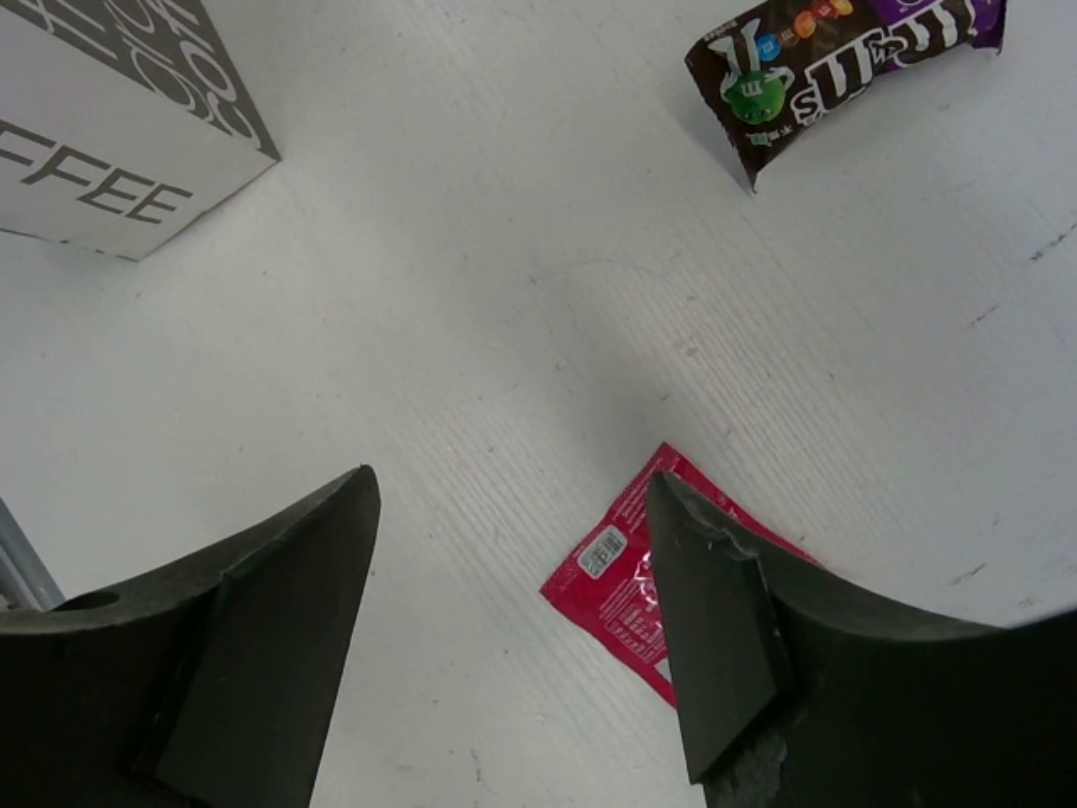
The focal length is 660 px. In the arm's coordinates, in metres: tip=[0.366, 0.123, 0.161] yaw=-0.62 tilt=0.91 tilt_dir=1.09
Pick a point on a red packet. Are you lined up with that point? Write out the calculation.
Red packet: pixel (599, 588)
Where the gripper would land if lowered straight down: (579, 453)
Error right in the picture ≈ 0.010 m
Error up in the picture ≈ -0.058 m
Picture right, in the arm's axes = (cos(yaw), sin(yaw)) = (cos(-0.62), sin(-0.62)) = (0.814, -0.581)
Picture up, in the arm's axes = (-sin(yaw), cos(yaw)) = (0.581, 0.814)
Move = error right × picture right + error up × picture up = 0.010 × (0.814, -0.581) + (-0.058) × (0.581, 0.814) = (-0.026, -0.053) m
New position = tip + move = (0.366, 0.123) + (-0.026, -0.053) = (0.340, 0.070) m
Distance to move = √((-0.026)² + (-0.053)²) = 0.059 m
Lined up (within 0.02 m)? 0.059 ≥ 0.02, so no
